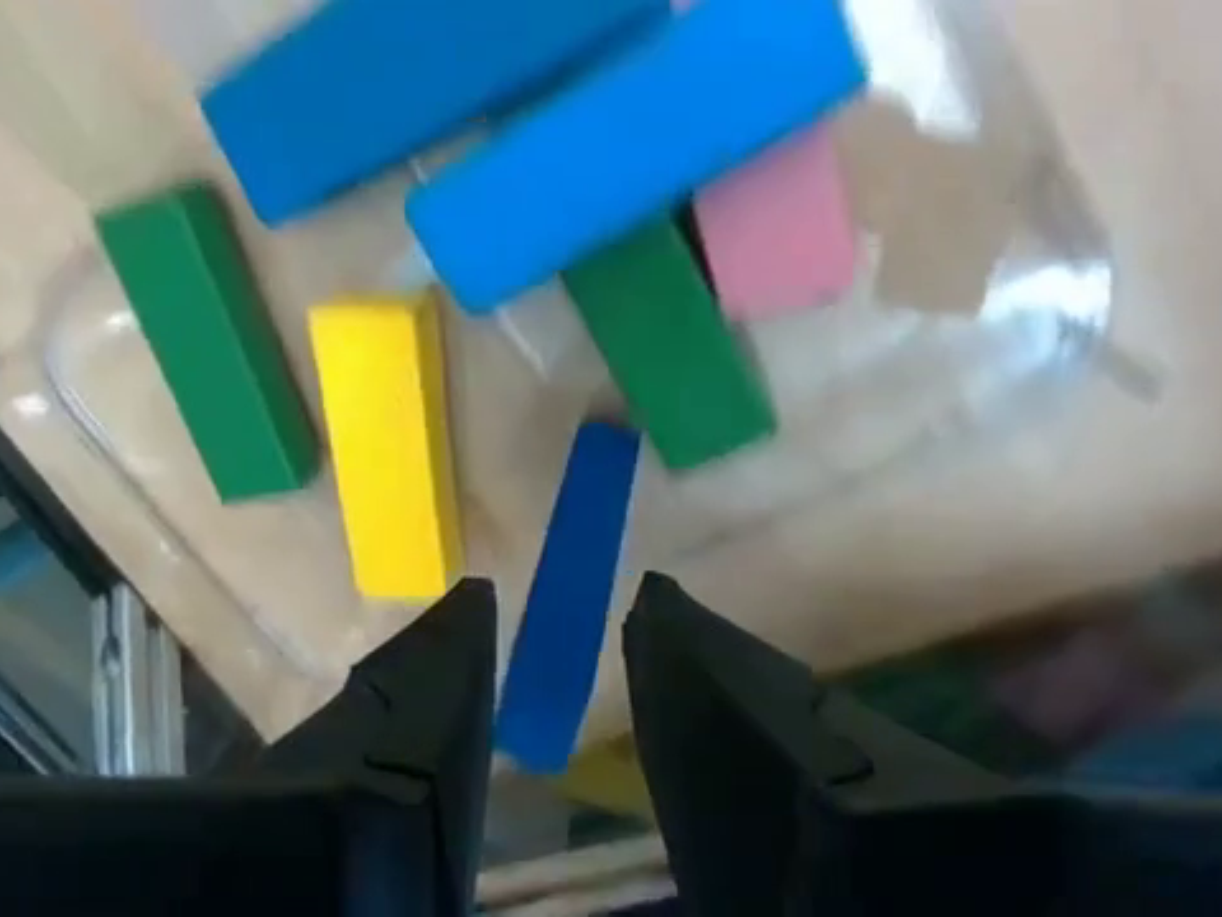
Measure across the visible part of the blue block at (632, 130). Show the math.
True span ~ 2.4 cm
Edge pixels: (598, 72), (675, 201)
Span in the image = sqrt((675 - 598)**2 + (201 - 72)**2) = 150 px
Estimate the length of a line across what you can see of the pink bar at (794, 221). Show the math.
True span ~ 2.5 cm
Edge pixels: (703, 244), (846, 209)
Span in the image = sqrt((846 - 703)**2 + (244 - 209)**2) = 147 px
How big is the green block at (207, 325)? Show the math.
True span ~ 7.4 cm
Edge pixels: (150, 197), (281, 490)
Span in the image = sqrt((281 - 150)**2 + (490 - 197)**2) = 321 px
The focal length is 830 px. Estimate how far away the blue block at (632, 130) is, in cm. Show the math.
Depth = focal length * true span / span in the image = 830 * 2.4 / 150 = 13.3 cm
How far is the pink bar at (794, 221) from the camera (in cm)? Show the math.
Depth = focal length * true span / span in the image = 830 * 2.5 / 147 = 14.1 cm
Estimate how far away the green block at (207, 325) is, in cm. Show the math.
Depth = focal length * true span / span in the image = 830 * 7.4 / 321 = 19.1 cm
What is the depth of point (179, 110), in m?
0.189
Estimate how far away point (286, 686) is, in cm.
26.8
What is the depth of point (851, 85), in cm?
12.4
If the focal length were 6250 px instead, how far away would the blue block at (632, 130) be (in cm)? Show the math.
Depth = focal length * true span / span in the image = 6250 * 2.4 / 150 = 100.0 cm
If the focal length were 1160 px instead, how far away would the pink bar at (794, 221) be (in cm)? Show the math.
Depth = focal length * true span / span in the image = 1160 * 2.5 / 147 = 19.7 cm
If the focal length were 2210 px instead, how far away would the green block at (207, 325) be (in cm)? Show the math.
Depth = focal length * true span / span in the image = 2210 * 7.4 / 321 = 50.9 cm
